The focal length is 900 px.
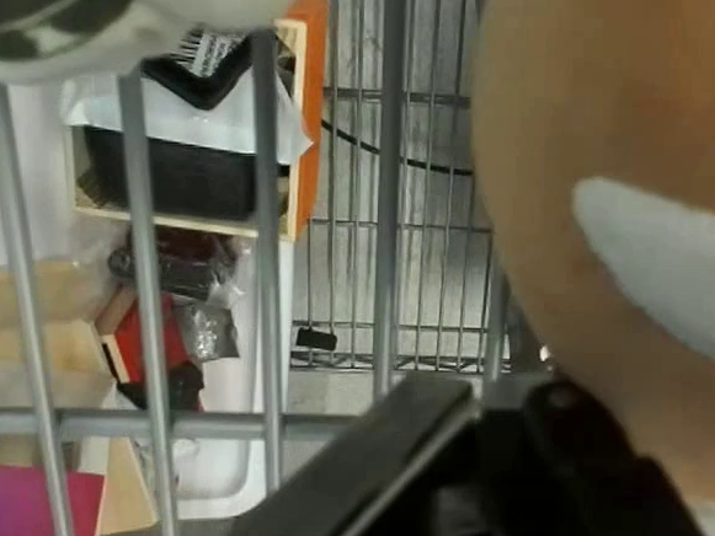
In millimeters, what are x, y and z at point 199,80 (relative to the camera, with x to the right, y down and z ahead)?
(-79, -98, 496)

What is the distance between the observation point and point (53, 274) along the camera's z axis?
1.940 ft

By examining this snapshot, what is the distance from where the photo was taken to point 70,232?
0.594 meters

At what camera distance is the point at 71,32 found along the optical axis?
0.437 feet

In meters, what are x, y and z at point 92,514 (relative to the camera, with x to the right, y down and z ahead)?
(-0.126, 0.121, 0.475)

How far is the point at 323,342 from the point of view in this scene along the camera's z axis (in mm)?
857

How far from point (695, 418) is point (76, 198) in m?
0.478

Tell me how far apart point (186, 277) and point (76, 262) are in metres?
0.066

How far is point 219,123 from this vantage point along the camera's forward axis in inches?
19.90

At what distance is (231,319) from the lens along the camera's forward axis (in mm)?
625

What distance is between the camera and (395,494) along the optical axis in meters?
0.105

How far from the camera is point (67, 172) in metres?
0.565

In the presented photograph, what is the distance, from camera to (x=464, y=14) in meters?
0.782

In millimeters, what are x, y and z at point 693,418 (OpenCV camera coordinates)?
(49, 22, 126)
